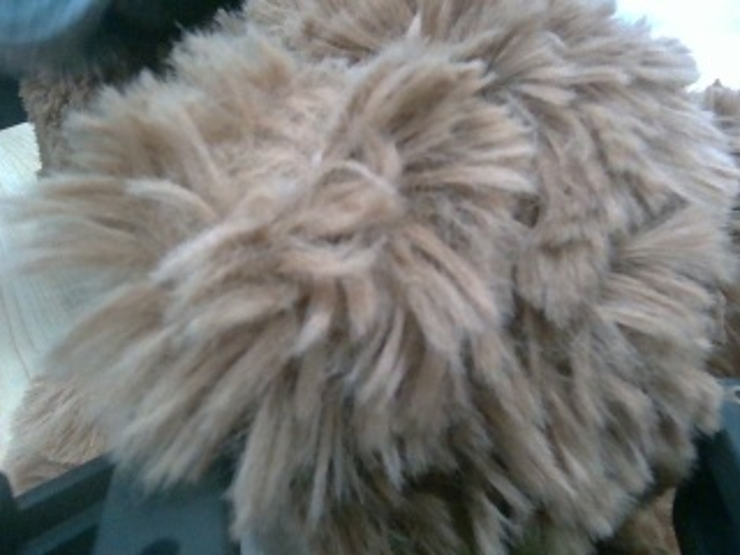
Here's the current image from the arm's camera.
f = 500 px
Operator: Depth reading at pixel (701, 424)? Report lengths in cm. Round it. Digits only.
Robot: 6
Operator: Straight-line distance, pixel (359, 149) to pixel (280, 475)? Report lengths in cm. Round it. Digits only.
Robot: 4
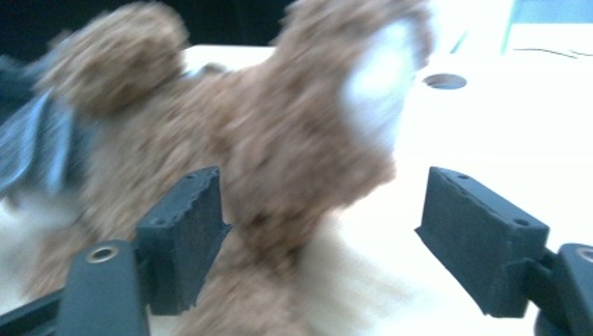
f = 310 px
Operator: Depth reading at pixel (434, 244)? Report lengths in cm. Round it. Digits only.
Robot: 10
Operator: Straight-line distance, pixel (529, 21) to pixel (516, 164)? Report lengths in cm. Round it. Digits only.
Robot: 159
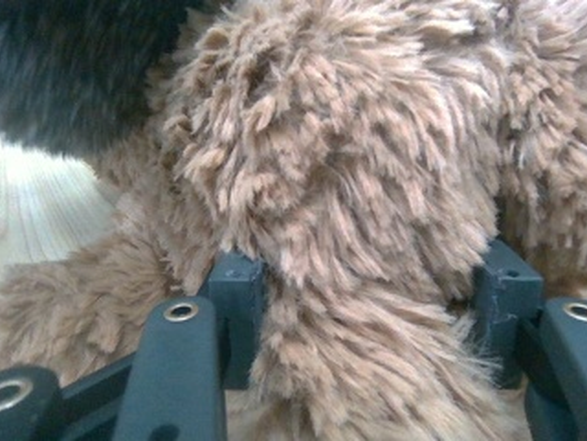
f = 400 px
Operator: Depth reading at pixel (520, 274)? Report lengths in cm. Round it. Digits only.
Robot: 7
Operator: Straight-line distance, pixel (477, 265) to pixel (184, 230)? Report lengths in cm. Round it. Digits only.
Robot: 7
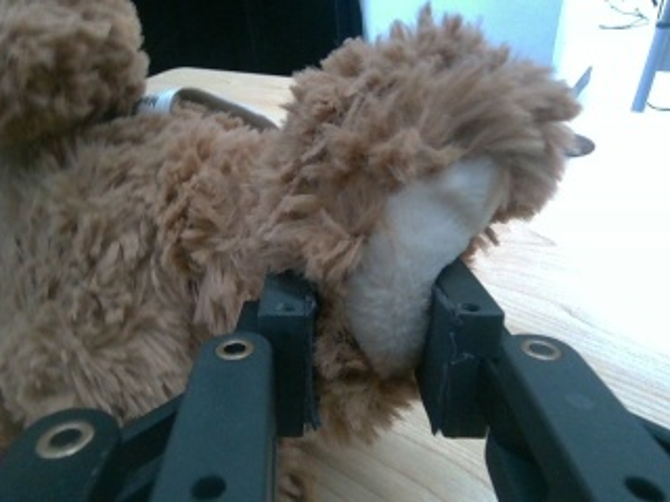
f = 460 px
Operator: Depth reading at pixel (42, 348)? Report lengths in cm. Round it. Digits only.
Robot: 11
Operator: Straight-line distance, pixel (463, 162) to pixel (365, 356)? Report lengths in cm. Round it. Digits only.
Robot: 4
